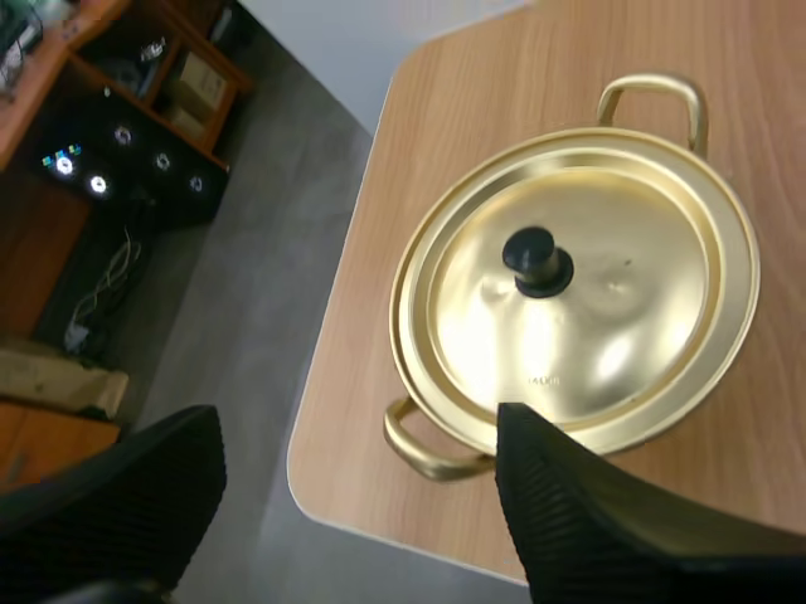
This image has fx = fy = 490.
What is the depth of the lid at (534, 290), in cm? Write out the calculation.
Real size ≈ 16.8 cm
Edges: (393, 290), (757, 290)
Size in pixels = 757 − 393 = 364 px
Distance from the camera = focal length × real size ÷ size in pixels = 490 × 16.8 ÷ 364 = 22.6 cm
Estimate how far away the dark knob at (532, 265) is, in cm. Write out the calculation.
Real size ≈ 2.2 cm
Edges: (515, 275), (560, 249)
Size in pixels = √((560 − 515)² + (275 − 249)²) = 52 px
Distance from the camera = focal length × real size ÷ size in pixels = 490 × 2.2 ÷ 52 = 20.7 cm
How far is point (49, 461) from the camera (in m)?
1.717
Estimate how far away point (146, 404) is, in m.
1.881
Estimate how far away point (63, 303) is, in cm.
225.4
